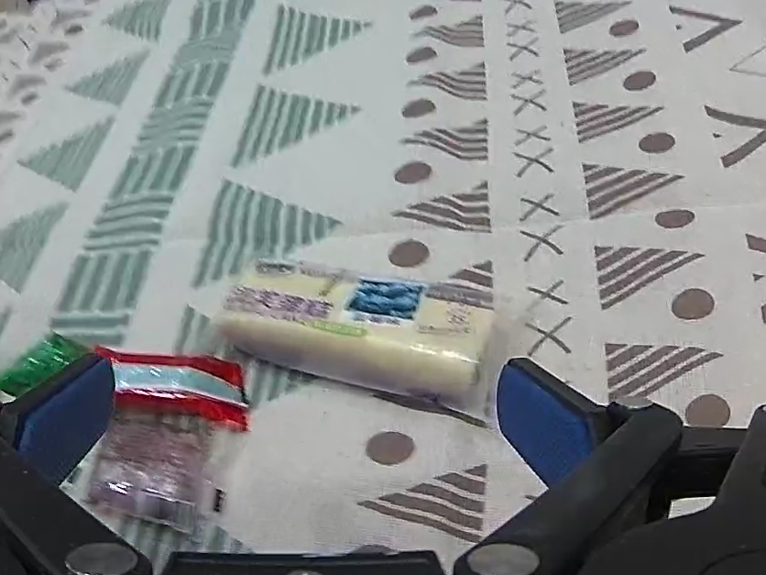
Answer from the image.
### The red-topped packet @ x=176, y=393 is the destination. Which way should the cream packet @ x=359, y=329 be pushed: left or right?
left

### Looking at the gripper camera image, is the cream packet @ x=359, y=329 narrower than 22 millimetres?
no

